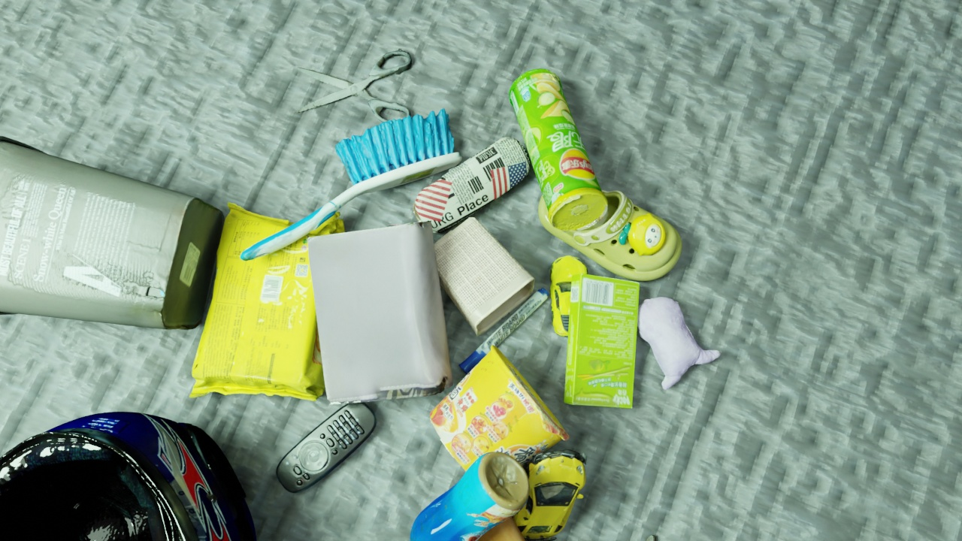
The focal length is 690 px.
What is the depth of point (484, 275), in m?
0.801
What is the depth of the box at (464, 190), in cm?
87.4
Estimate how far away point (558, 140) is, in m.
0.822
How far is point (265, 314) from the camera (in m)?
0.815
